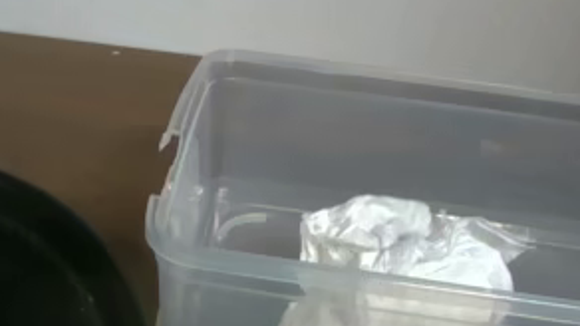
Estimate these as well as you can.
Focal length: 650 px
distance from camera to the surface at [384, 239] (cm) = 30
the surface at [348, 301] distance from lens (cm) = 23
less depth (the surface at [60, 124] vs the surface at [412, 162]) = surface at [412, 162]
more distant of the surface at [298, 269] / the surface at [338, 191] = surface at [338, 191]
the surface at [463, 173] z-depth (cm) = 41
